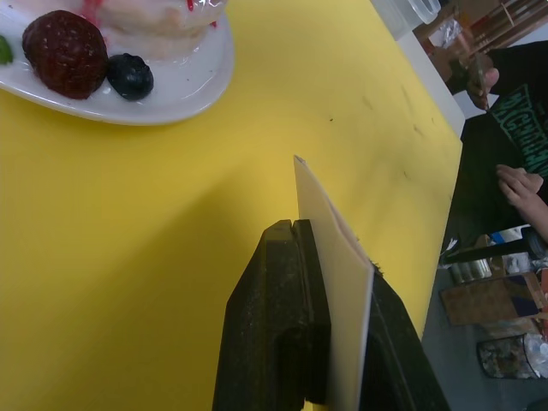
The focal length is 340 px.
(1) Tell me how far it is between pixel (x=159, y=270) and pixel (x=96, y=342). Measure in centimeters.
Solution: 2.4 centimeters
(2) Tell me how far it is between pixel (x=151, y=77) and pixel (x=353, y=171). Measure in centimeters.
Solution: 13.3 centimeters
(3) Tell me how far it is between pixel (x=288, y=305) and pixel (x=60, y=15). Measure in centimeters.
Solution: 8.8 centimeters
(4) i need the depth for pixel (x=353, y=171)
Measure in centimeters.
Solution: 20.1 centimeters
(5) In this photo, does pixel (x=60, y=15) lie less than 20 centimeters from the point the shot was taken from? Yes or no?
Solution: yes
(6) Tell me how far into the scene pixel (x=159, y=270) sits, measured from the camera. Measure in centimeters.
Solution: 9.9 centimeters
